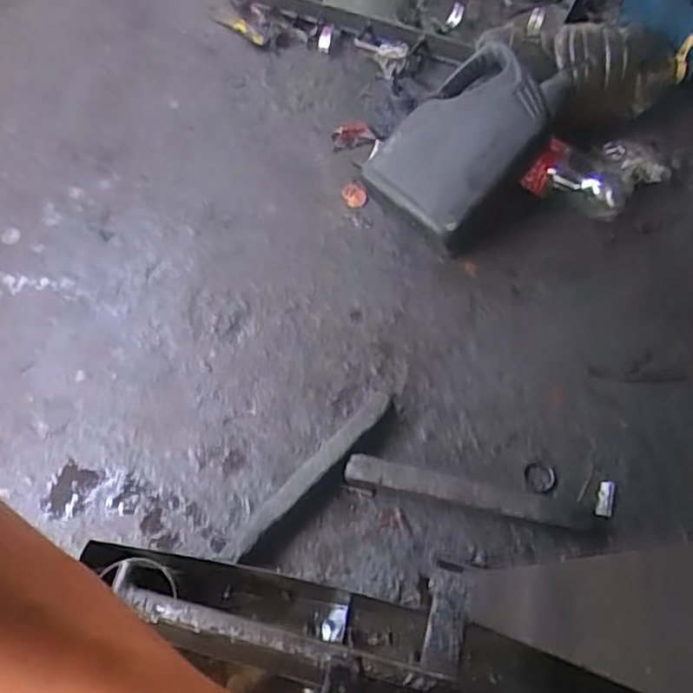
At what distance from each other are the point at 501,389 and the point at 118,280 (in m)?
0.658

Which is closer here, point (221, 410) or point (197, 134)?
point (221, 410)

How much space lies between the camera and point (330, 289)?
1.157m

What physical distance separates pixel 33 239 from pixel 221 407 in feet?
1.667

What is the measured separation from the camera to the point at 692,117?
1.252 metres

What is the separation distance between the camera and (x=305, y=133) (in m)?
1.287

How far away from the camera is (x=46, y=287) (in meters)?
1.166

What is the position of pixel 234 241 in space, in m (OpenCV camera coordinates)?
(-0.193, -0.180, 1.170)

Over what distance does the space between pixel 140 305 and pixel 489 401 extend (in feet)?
1.950

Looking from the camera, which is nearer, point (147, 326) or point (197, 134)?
point (147, 326)

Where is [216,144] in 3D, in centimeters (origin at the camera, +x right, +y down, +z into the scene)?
(-25.0, -38.9, 131.3)

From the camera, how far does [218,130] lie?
132.5cm

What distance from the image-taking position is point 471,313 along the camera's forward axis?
1099mm

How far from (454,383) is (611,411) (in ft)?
0.752

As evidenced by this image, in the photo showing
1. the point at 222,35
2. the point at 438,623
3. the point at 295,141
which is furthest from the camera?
the point at 222,35

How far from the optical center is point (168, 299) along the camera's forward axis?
3.735 feet

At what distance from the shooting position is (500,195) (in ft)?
3.744

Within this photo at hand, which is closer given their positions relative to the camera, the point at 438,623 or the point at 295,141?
the point at 438,623

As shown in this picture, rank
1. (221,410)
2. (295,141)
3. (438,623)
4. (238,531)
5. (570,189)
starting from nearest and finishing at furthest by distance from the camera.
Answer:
(438,623), (238,531), (221,410), (570,189), (295,141)

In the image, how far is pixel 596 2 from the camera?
1398 millimetres

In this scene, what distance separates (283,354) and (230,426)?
0.140 metres

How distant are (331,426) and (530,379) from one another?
1.021 ft

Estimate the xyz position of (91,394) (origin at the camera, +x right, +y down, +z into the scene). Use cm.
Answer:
(-39.3, 7.4, 105.0)
